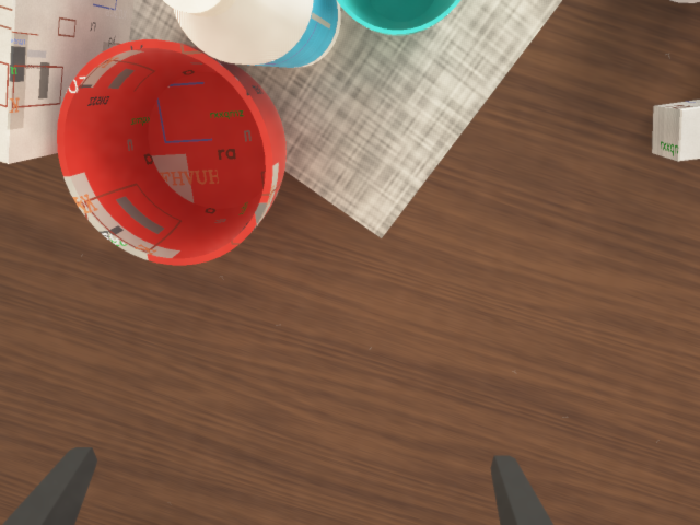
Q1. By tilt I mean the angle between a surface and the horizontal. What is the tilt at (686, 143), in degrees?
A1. 1 deg

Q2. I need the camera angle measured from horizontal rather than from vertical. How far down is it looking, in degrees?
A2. 70 deg

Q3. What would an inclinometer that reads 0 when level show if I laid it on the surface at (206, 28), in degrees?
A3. 63 deg

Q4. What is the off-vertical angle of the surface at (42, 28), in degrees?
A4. 0 deg

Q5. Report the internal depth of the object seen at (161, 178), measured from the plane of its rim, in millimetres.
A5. 78 millimeters

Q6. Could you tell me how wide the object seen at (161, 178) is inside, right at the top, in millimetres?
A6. 115 millimeters

